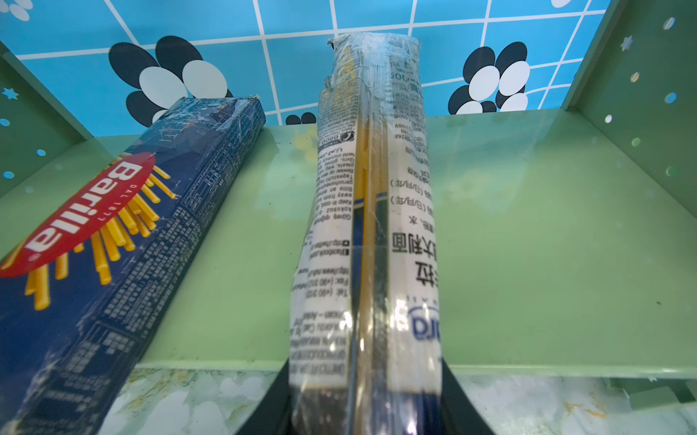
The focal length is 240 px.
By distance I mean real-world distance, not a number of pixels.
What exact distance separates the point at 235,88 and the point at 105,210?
0.30 m

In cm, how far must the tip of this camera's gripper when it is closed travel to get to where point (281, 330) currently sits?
4.4

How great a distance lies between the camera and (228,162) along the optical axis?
0.584 ft

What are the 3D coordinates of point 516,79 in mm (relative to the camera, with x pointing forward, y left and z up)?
(447, -287, 215)

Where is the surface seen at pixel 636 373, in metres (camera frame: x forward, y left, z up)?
(0.099, -0.112, -0.065)

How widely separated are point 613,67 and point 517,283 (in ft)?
0.64

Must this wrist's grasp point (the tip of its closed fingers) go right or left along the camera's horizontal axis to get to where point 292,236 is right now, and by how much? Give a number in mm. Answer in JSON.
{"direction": "left", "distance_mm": 42}

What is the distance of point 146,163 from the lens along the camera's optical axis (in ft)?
0.49

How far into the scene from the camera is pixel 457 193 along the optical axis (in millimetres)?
167

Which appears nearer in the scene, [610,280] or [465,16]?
[610,280]

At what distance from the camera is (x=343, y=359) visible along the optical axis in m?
0.06

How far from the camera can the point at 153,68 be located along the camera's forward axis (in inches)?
12.87

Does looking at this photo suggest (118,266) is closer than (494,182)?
Yes

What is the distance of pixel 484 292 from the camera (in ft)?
0.40

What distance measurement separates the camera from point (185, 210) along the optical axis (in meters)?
0.14

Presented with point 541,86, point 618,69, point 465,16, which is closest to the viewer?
point 618,69

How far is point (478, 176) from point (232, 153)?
0.18m

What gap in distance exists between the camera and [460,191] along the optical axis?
16.8 cm

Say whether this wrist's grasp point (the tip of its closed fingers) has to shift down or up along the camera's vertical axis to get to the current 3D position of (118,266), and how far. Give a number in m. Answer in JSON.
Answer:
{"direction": "up", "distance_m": 0.025}

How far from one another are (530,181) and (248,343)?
19.5cm

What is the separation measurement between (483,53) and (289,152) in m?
0.38

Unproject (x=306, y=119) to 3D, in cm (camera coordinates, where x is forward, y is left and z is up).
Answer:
(41.4, 9.0, 13.6)

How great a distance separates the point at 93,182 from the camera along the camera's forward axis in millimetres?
136

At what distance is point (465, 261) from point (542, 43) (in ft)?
1.54

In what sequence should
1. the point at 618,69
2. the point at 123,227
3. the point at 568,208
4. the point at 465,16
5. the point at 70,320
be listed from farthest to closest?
the point at 465,16 > the point at 618,69 > the point at 568,208 > the point at 123,227 > the point at 70,320

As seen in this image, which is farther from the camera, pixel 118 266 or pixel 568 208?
pixel 568 208

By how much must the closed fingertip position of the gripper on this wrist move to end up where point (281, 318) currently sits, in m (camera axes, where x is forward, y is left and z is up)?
(0.026, 0.039, -0.003)
